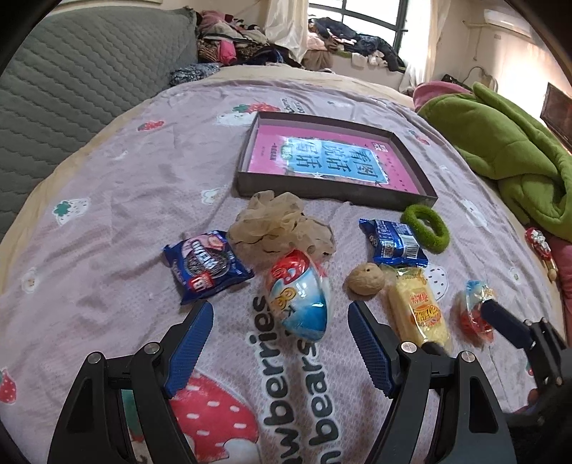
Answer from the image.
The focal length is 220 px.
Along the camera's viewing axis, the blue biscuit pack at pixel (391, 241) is 21cm out.
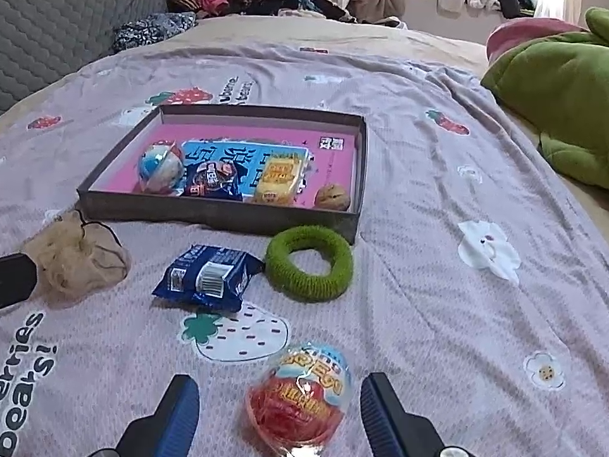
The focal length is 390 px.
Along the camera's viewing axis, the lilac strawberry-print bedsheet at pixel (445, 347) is 26cm out.
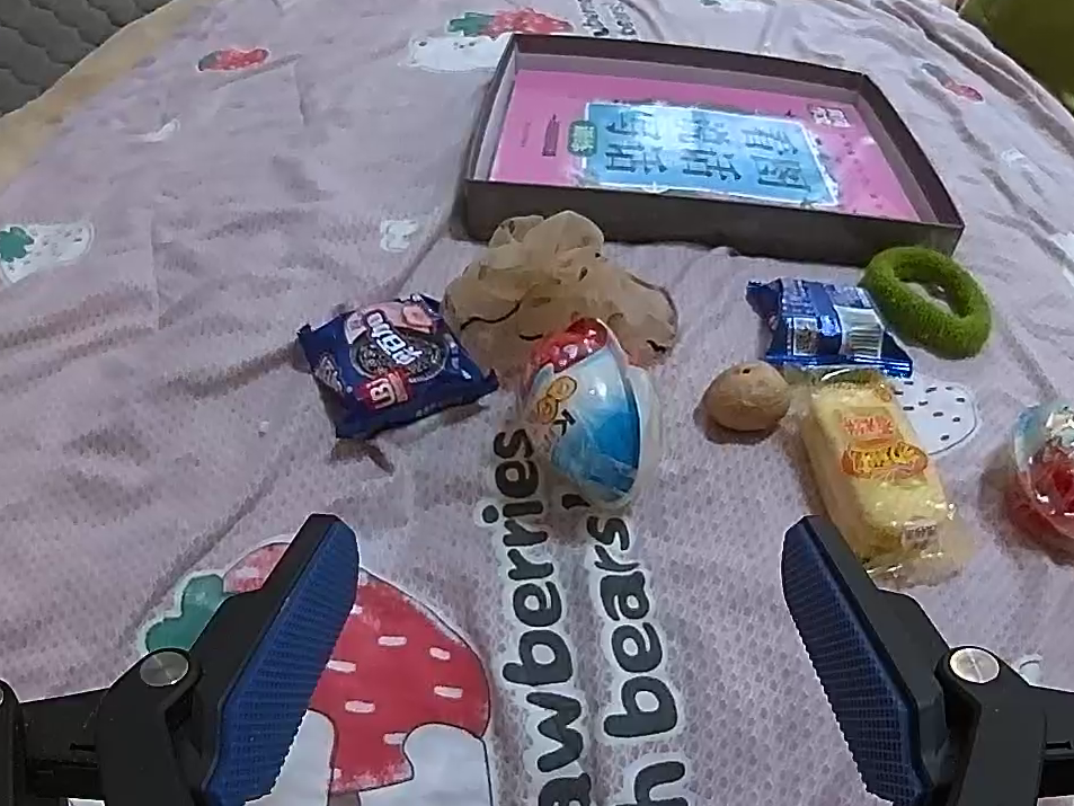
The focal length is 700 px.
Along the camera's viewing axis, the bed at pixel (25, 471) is 23cm out.
